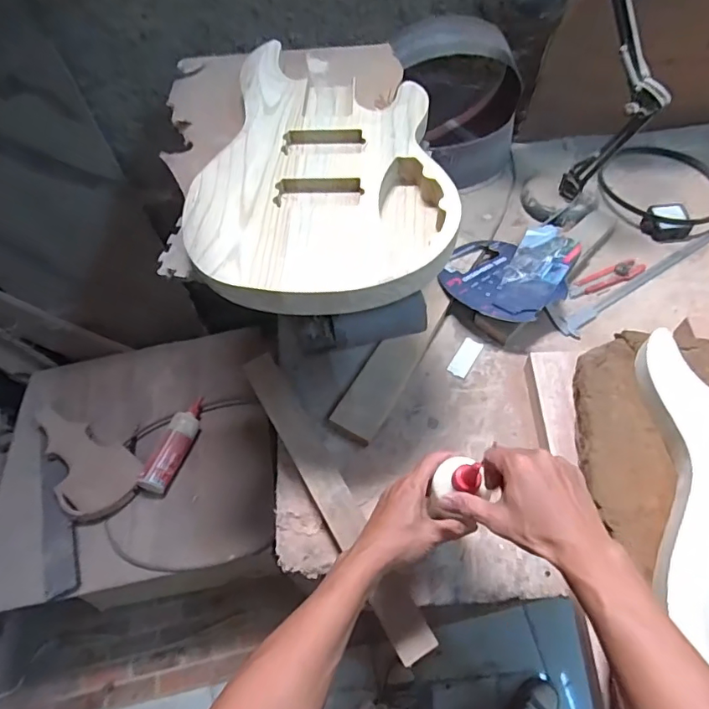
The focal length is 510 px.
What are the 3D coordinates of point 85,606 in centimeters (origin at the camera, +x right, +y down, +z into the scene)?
(-66.6, 62.5, 125.4)

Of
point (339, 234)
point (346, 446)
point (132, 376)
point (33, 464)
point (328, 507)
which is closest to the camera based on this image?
point (339, 234)

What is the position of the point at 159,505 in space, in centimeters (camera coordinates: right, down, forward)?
(-42.7, 33.1, 110.7)

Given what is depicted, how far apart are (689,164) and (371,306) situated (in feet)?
2.777

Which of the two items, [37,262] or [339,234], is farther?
[37,262]

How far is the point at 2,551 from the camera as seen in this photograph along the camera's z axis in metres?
1.051

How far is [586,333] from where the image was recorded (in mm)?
837

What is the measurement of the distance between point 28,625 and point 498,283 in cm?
134.7

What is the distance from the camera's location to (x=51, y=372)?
1352mm

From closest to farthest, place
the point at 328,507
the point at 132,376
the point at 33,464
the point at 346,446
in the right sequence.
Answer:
the point at 328,507
the point at 346,446
the point at 33,464
the point at 132,376

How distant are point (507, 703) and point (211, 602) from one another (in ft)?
2.499

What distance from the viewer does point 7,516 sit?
3.627 feet

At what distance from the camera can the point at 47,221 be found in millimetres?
1166

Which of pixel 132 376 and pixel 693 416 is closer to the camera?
pixel 693 416

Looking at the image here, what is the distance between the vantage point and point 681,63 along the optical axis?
0.960 m

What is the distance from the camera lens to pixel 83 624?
1.243m

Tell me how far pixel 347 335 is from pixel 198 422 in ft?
2.423

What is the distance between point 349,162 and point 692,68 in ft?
2.619

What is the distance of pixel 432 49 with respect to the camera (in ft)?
2.946

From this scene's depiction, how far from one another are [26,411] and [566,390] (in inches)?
50.44

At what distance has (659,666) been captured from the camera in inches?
13.70

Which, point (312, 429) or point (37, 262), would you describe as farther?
point (37, 262)

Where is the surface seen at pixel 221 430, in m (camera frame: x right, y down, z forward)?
(-0.312, 0.178, 1.186)
